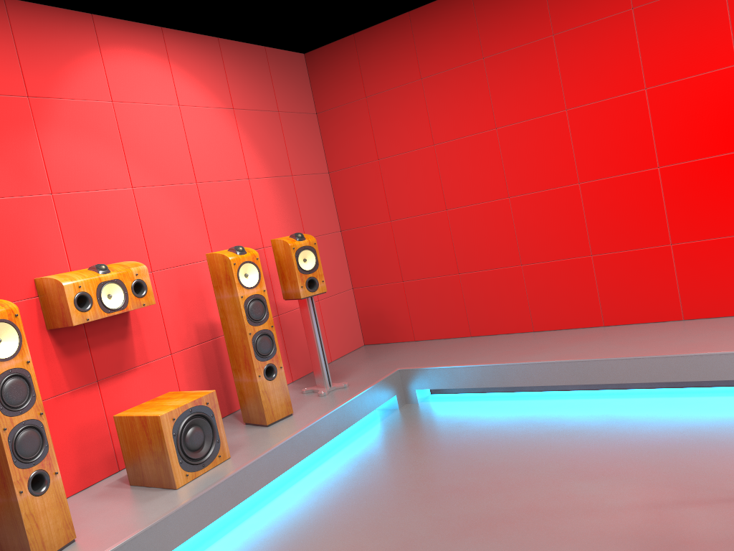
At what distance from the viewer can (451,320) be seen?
16.4 ft

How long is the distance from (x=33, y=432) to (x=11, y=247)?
3.37 ft

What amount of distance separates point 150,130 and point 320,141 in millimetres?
1739

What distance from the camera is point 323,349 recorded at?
417 cm

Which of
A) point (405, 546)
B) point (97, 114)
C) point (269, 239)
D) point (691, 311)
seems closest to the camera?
point (405, 546)

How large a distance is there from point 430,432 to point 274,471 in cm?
99

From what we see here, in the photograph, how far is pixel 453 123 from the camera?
470 centimetres

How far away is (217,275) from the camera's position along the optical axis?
3675 millimetres

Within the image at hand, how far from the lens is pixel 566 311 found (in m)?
4.51

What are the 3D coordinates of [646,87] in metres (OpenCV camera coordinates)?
(1.76, -1.18, 3.99)

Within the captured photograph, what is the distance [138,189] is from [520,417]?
2594 millimetres

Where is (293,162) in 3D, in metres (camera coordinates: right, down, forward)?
(-0.57, -0.88, 4.97)

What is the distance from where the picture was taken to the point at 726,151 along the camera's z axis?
3.83m

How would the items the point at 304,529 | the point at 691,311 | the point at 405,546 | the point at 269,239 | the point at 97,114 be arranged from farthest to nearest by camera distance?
the point at 269,239 → the point at 691,311 → the point at 97,114 → the point at 304,529 → the point at 405,546

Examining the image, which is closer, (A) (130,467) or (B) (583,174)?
(A) (130,467)

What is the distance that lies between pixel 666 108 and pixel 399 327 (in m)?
2.53

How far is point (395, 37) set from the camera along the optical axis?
15.8 ft

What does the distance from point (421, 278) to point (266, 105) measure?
1795 mm

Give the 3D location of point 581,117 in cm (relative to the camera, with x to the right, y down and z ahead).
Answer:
(143, -105, 423)

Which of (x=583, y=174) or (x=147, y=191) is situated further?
(x=583, y=174)

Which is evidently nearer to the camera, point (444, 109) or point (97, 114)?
point (97, 114)

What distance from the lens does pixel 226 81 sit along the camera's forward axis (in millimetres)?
4452

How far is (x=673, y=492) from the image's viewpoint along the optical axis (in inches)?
99.0
